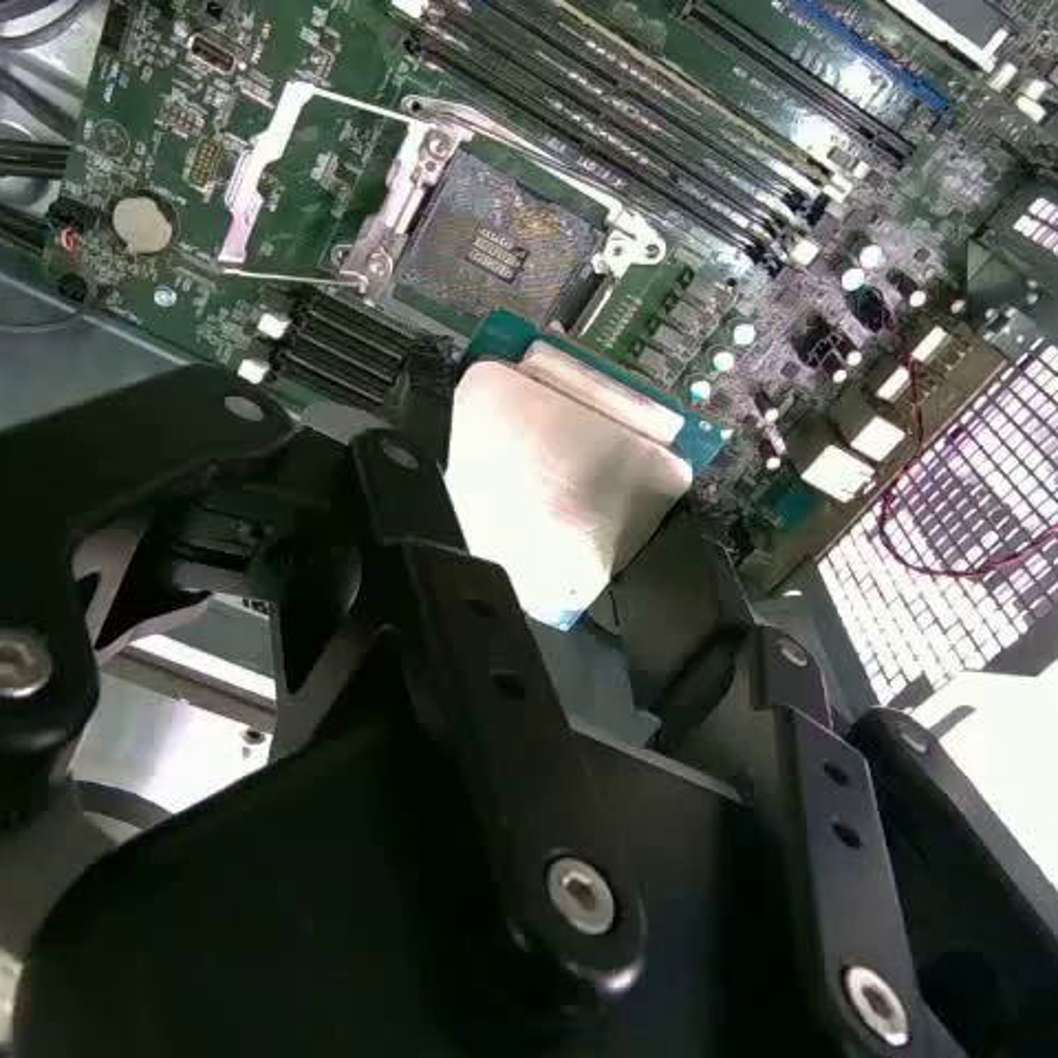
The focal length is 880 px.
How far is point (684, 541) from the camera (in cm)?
14.5
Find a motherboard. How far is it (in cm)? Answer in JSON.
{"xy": [732, 197], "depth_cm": 29.5}
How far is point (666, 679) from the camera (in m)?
0.133
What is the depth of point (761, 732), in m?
0.100
